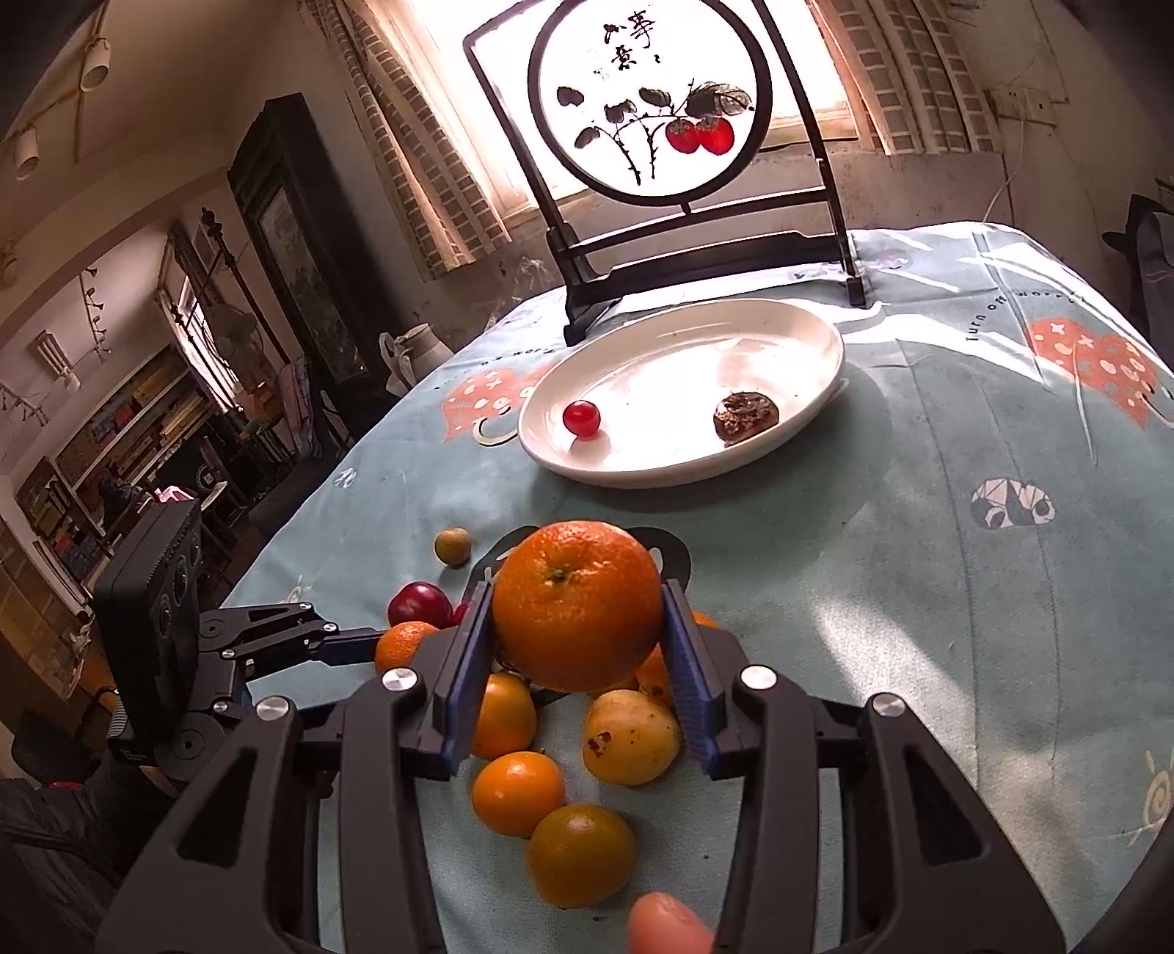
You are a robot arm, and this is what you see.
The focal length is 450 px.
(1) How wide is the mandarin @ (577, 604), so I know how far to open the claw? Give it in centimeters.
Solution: Something like 4.1cm.
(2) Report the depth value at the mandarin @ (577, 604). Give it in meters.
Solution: 0.098m, roughly.
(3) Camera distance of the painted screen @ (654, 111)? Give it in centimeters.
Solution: Roughly 36.8cm.
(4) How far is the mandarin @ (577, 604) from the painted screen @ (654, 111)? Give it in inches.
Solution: Looks like 20.3in.
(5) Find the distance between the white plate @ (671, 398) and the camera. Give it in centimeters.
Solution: Roughly 34.6cm from the viewpoint.
